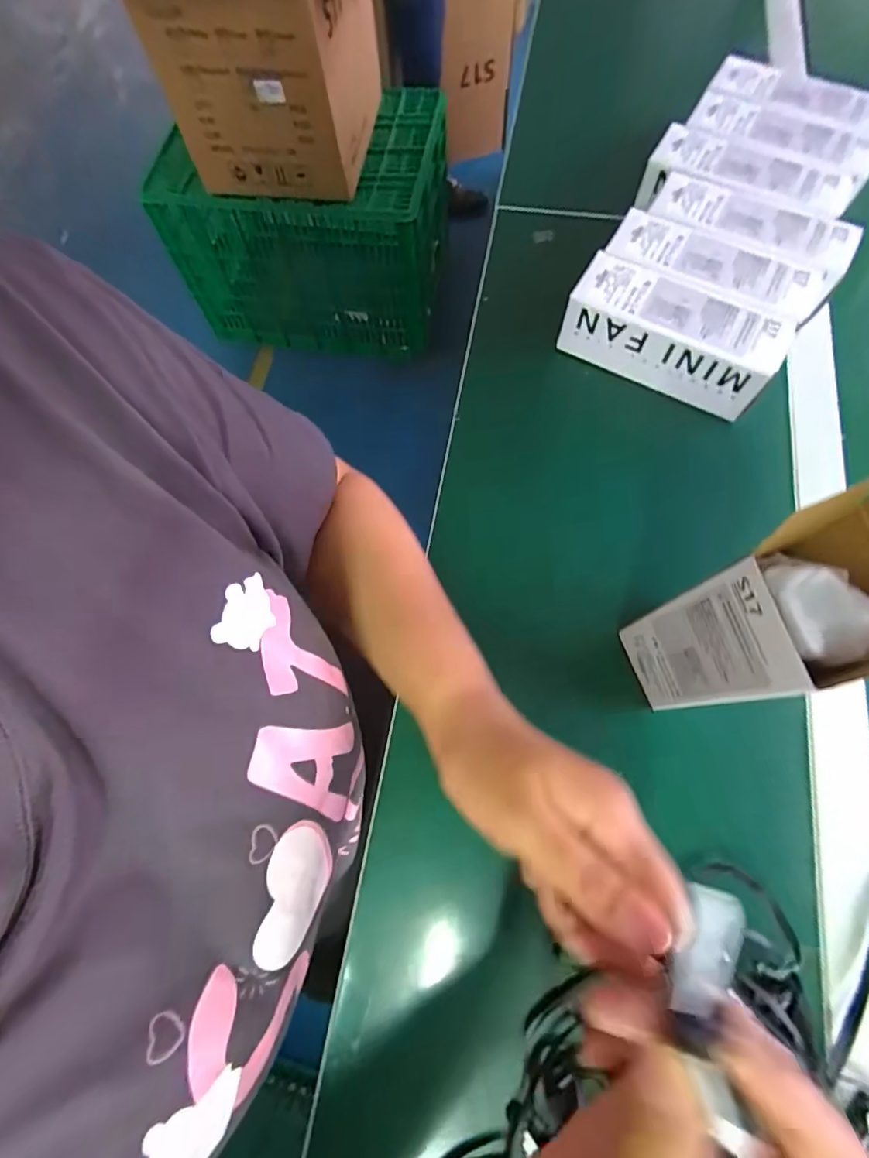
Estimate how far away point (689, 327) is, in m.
0.400
